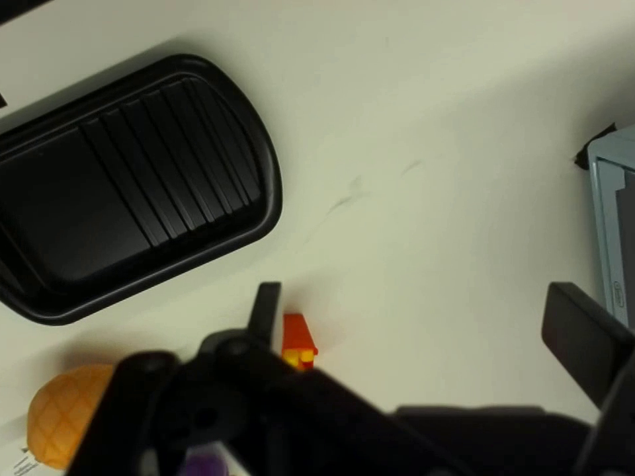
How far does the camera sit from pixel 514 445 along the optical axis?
8.7cm

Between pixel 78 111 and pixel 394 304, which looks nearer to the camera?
pixel 78 111

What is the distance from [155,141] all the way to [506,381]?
1.366 ft

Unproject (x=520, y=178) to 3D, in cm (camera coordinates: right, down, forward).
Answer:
(18.0, -5.3, 43.3)

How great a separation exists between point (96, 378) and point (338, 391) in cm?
38.4

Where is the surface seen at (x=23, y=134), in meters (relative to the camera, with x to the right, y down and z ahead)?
(-0.219, -0.077, 0.362)

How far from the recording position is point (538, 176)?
43.4cm

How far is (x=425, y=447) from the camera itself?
0.076 m

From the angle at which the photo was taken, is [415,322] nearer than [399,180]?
No

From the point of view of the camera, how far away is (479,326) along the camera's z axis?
482mm

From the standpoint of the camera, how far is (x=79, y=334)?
1.450 feet

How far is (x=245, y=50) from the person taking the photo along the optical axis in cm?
37.5

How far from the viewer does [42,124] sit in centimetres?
36.1

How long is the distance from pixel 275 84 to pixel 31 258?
0.252 meters

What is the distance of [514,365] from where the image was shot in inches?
19.76

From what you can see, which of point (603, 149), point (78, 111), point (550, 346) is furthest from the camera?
point (603, 149)

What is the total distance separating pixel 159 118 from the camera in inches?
14.78

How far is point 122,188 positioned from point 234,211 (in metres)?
0.092

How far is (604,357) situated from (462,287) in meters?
0.344

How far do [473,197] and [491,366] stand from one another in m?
0.185

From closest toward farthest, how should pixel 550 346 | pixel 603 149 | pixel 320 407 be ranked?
pixel 320 407 < pixel 550 346 < pixel 603 149

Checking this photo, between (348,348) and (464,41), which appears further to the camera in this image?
(348,348)

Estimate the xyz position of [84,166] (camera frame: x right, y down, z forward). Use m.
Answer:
(-0.184, -0.057, 0.385)
